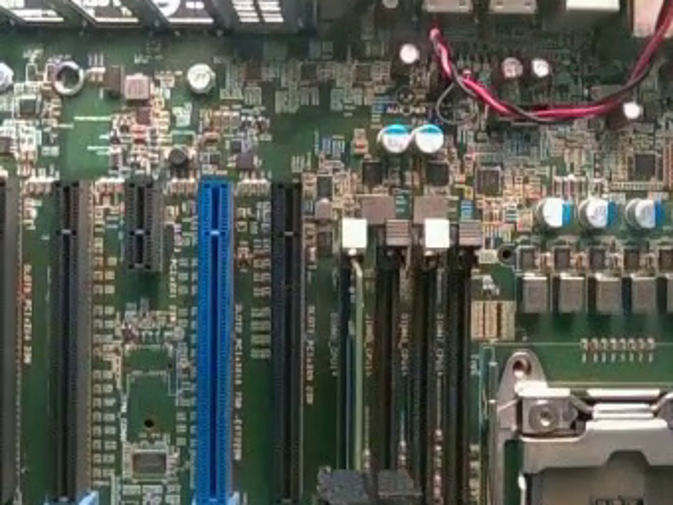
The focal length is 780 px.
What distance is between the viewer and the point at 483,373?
0.230 metres

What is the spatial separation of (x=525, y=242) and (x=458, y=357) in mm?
39

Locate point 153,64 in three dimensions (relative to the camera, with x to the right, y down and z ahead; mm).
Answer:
(-53, -55, 223)

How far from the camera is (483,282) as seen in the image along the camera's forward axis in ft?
0.752

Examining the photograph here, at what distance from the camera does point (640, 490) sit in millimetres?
231

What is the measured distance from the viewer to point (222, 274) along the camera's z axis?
0.718 ft

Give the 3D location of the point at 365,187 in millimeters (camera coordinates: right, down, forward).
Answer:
(8, -19, 227)

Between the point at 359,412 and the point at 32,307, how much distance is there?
9.9 centimetres

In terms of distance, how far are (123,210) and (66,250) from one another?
0.020m

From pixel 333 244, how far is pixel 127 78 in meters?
0.076

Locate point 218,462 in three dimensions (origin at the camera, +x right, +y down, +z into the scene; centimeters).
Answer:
(-3.3, 5.8, 22.3)

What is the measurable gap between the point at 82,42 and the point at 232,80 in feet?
0.148

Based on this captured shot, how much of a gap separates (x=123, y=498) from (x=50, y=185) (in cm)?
9.3

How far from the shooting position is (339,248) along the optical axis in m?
0.228

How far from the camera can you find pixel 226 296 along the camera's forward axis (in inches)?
8.62

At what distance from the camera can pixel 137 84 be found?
0.221 m

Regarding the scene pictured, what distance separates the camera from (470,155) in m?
0.227

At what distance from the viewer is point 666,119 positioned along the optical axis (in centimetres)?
22.8
